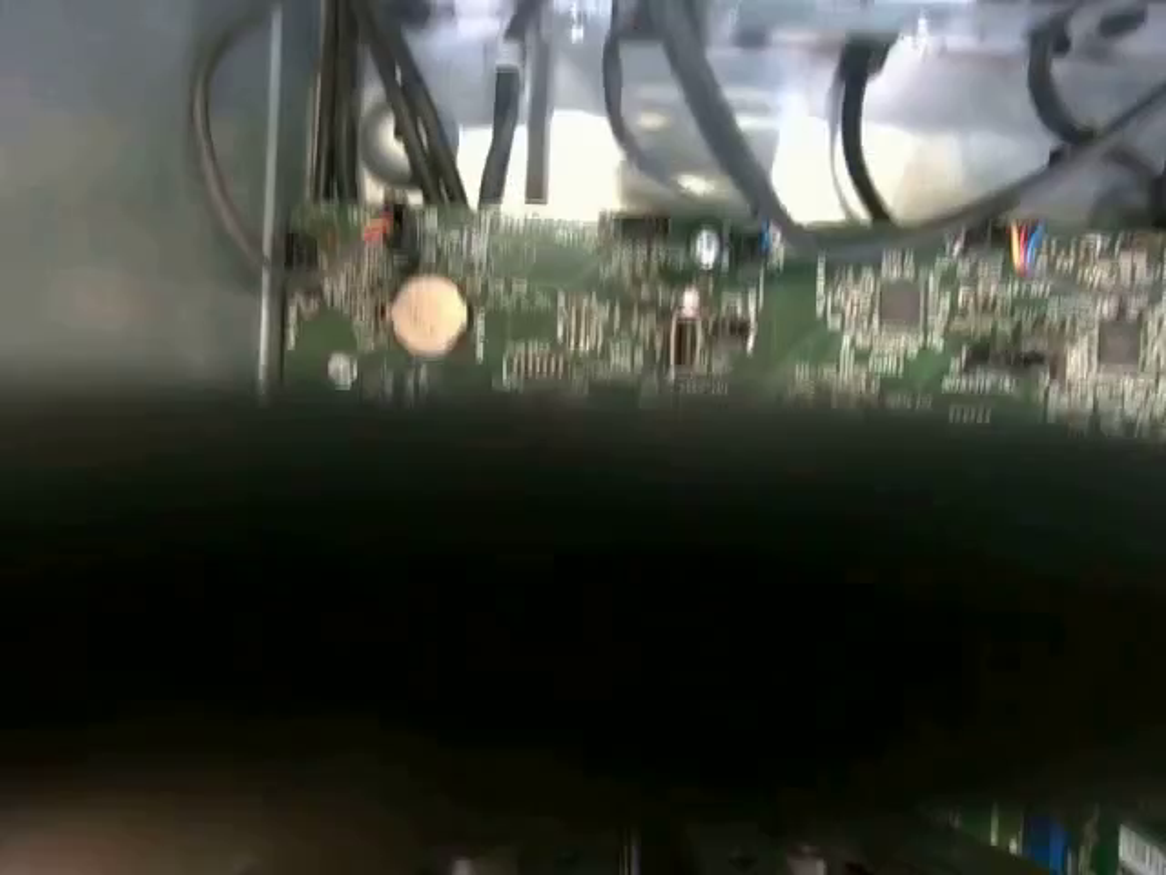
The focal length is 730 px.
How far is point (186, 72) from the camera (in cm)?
14.7
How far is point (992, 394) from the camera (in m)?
0.19
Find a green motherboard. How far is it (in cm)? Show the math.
Location: (622, 308)
Opposite edges: (724, 398), (732, 227)
Size in the image = √((732 − 724)² + (398 − 227)²) = 171 px
Physical size ≈ 4.5 cm
Depth = focal length × physical size / size in the image = 730 × 4.5 / 171 = 19.2 cm
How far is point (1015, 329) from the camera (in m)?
0.19
